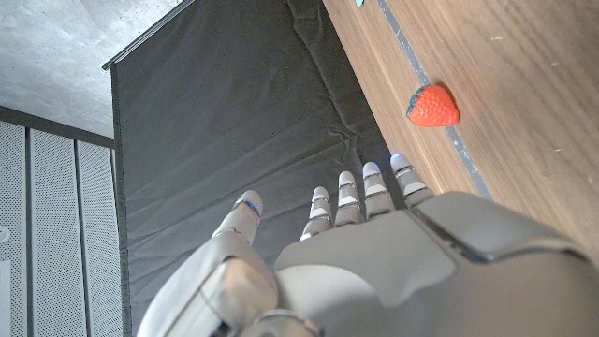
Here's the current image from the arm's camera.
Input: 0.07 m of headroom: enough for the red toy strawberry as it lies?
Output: yes
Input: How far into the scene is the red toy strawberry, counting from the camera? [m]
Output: 0.216 m
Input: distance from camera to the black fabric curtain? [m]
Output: 0.627 m
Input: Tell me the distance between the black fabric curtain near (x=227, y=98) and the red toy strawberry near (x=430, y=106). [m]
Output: 0.565 m
